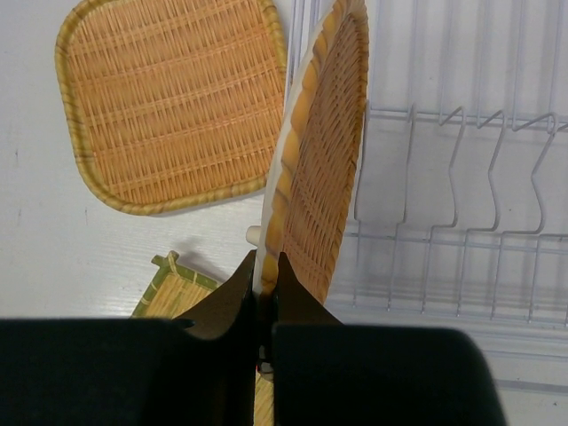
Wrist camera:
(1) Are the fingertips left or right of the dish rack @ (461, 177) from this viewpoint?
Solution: left
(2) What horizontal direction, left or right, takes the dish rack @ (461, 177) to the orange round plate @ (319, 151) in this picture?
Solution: left
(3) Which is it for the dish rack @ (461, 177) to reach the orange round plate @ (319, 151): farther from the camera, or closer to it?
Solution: closer
